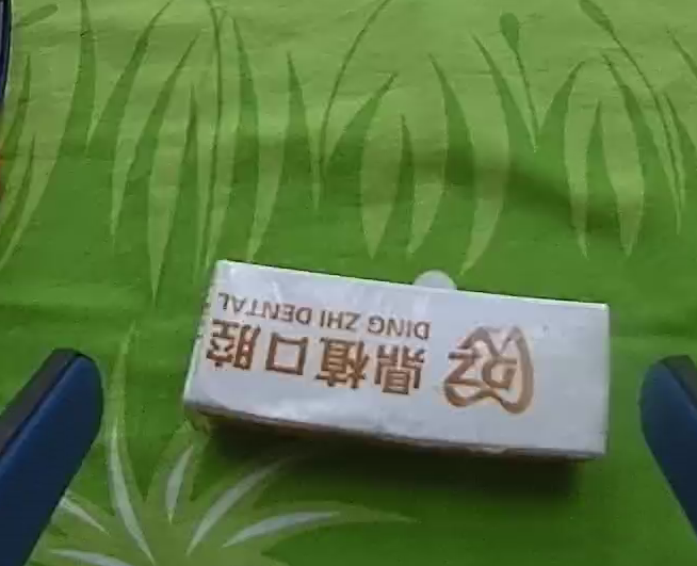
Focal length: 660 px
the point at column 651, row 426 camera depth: 110 millimetres.
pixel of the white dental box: column 402, row 376
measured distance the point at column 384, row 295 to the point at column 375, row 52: 75 millimetres.
